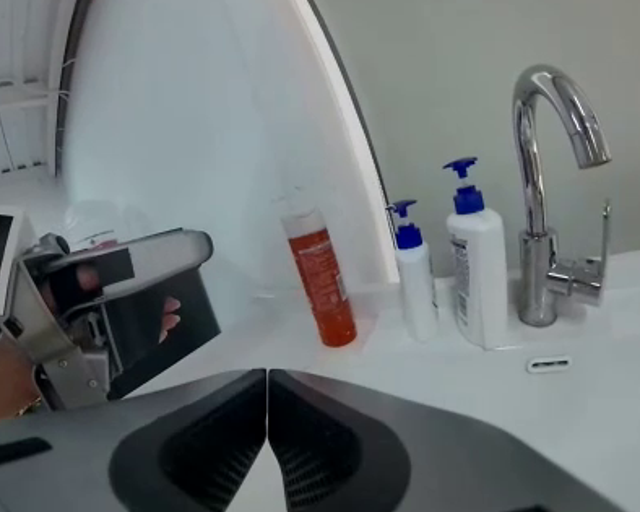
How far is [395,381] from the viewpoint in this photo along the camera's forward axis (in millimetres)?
265

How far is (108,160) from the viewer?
0.89m

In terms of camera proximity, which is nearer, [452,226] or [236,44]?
[452,226]

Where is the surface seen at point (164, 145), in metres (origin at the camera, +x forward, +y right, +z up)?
(0.602, -0.460, 0.336)

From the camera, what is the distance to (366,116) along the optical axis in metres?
0.47

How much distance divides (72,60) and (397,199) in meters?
2.47

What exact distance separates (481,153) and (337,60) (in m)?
0.35

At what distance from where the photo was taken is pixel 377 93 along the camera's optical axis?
445 mm

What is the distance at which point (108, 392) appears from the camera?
0.370 ft

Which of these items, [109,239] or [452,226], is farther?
[109,239]

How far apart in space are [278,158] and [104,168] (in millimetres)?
1202

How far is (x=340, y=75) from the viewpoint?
459mm

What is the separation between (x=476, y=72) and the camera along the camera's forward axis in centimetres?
35.1

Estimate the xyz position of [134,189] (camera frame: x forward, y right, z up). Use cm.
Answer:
(79.2, -74.5, 26.8)

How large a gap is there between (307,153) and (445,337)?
34.4 cm

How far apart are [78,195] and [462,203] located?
264.7 centimetres

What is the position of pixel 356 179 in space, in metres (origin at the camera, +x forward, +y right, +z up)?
(0.464, 0.073, 0.146)

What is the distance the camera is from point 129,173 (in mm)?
780

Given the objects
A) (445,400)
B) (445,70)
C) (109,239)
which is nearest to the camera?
(445,400)

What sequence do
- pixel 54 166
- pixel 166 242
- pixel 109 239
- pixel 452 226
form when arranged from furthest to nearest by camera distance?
1. pixel 54 166
2. pixel 109 239
3. pixel 452 226
4. pixel 166 242

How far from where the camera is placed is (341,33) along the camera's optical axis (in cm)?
42.2

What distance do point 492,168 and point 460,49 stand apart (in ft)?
0.74

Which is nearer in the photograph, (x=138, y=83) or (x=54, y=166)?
(x=138, y=83)
